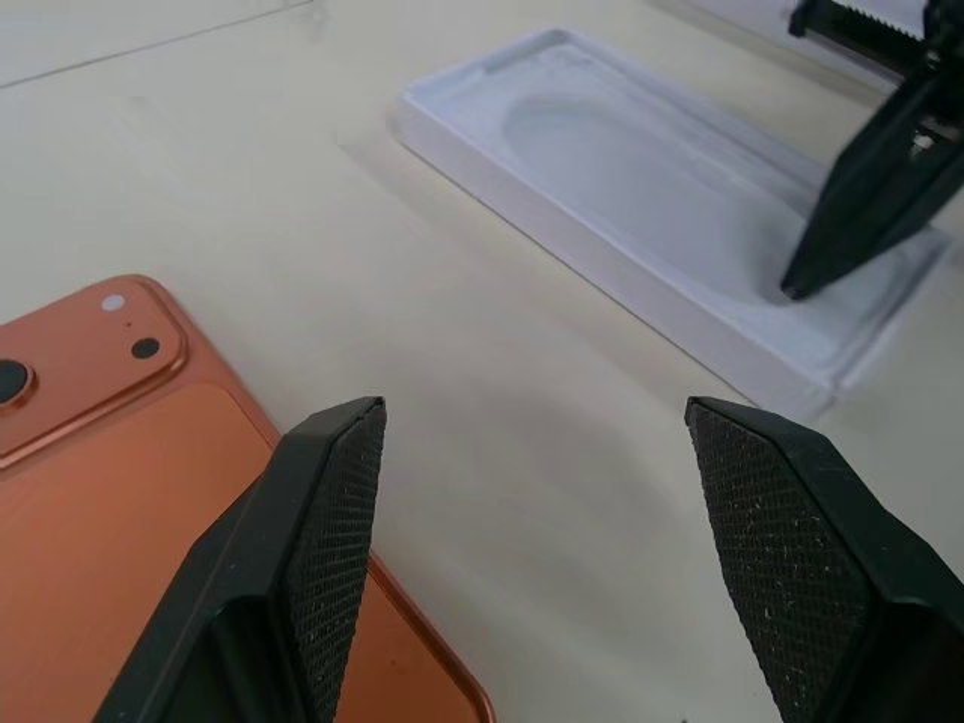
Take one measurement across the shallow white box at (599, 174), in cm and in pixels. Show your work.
True span ≈ 19.7 cm
Edges: (432, 78), (884, 339)
Apparent span = √((884 - 432)² + (339 - 78)²) = 522 px
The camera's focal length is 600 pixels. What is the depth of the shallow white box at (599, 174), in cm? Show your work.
Depth = focal length × true span / apparent span = 600 × 19.7 / 522 = 22.6 cm
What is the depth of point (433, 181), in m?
0.23
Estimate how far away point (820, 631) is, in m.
0.06
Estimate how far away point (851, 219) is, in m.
0.18
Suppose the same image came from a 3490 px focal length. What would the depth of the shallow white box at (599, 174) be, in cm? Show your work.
Depth = focal length × true span / apparent span = 3490 × 19.7 / 522 = 131.7 cm
